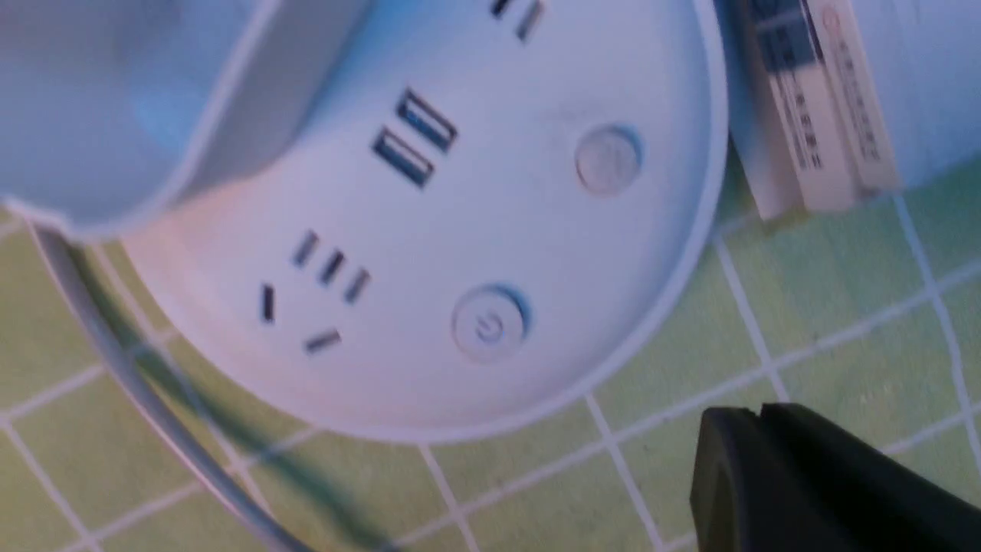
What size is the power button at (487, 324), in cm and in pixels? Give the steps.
Actual size: about 1.6 cm
Endpoints: (474, 291), (502, 359)
Apparent size = sqrt((502 - 474)^2 + (359 - 291)^2) = 74 px
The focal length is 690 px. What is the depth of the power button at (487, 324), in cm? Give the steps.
Distance from the camera = focal length * actual size / apparent size = 690 * 1.6 / 74 = 14.9 cm
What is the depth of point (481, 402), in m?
0.158
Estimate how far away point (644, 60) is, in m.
0.142
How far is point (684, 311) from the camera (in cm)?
17.9
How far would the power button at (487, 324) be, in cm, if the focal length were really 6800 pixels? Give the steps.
Distance from the camera = focal length * actual size / apparent size = 6800 * 1.6 / 74 = 147.0 cm
